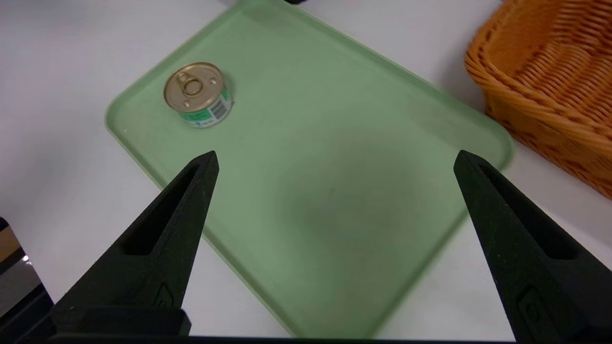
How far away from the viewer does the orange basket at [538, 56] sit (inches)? roughly 12 inches
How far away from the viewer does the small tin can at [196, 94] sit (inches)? roughly 13 inches
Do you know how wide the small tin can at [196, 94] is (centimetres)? roughly 6 centimetres
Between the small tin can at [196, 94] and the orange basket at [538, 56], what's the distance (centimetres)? roughly 35 centimetres
